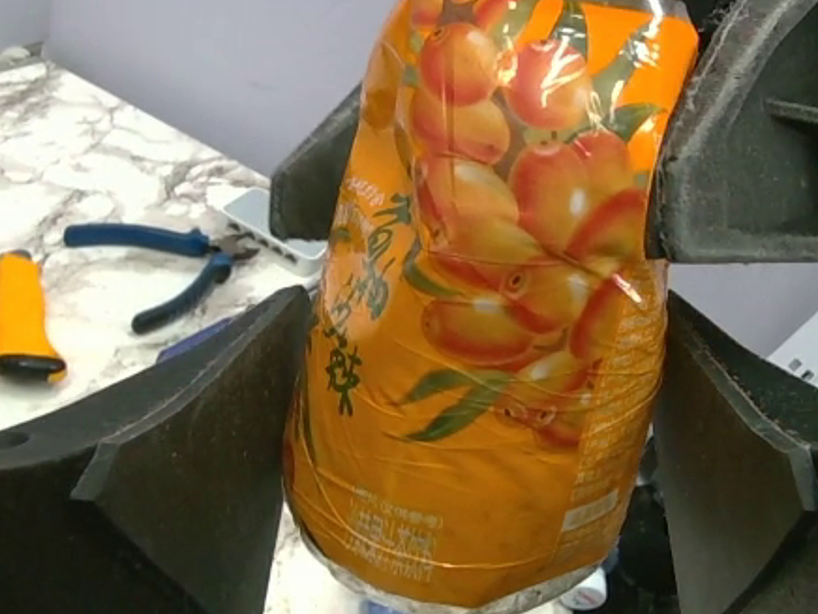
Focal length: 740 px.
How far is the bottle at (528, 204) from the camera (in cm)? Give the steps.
Actual size ≈ 4.2 cm
Opposite edges: (347, 165), (643, 230)
Size in the image = √((643 - 347)² + (230 - 165)²) = 303 px
Distance from the camera = focal length × actual size / size in the image = 740 × 4.2 / 303 = 10.3 cm
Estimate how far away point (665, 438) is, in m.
0.121
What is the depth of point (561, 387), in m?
0.099
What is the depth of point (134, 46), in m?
0.827
